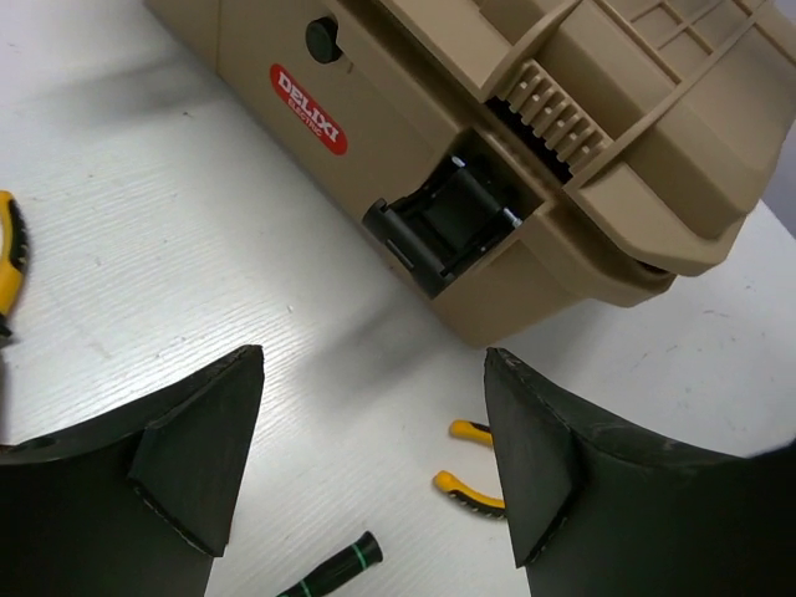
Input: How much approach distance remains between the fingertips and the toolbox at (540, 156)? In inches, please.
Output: 4.0in
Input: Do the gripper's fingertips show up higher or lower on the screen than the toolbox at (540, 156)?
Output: Lower
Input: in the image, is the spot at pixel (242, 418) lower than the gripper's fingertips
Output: Yes
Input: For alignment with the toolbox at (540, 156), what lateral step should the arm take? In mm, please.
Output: Right: 70mm
